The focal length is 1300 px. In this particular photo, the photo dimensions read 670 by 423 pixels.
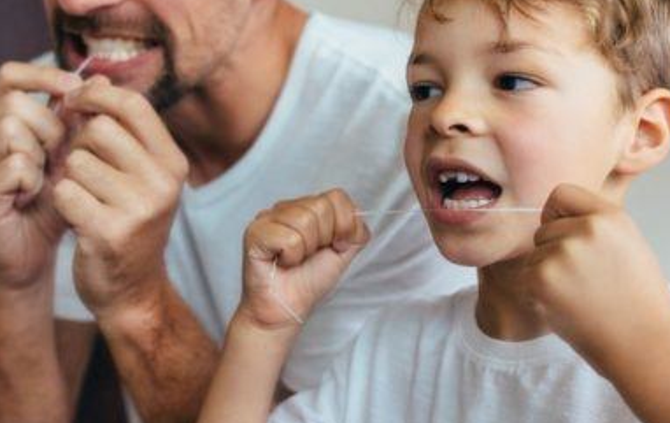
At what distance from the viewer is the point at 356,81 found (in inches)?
45.6

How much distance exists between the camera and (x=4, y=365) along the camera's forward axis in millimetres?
1168

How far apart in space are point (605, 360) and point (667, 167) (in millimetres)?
1733

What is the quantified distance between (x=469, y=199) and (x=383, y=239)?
1.05 ft

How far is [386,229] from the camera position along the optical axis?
3.55 ft

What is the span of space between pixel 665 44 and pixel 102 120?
1.40ft

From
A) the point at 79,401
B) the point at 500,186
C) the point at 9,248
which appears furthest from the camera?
the point at 79,401

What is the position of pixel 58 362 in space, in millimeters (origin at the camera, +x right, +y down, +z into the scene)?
(-262, 143, 1232)

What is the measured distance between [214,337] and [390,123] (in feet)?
0.87

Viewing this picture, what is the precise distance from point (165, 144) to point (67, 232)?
0.80ft

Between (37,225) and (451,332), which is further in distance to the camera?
(37,225)

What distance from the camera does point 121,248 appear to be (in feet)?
3.24

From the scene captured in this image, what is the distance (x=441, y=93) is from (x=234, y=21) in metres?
0.44

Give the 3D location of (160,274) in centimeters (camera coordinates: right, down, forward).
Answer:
(-14, 5, 105)

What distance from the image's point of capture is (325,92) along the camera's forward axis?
3.84 feet

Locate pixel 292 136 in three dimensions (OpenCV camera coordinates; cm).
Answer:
(-4, -7, 118)

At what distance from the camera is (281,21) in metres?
1.25

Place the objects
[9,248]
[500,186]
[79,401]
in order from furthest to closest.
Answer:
[79,401]
[9,248]
[500,186]

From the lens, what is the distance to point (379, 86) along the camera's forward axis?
114 centimetres

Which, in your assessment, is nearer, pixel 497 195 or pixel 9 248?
pixel 497 195

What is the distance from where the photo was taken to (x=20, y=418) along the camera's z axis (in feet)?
3.90

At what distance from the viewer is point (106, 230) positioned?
3.20 ft

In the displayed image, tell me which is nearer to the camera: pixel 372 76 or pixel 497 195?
pixel 497 195
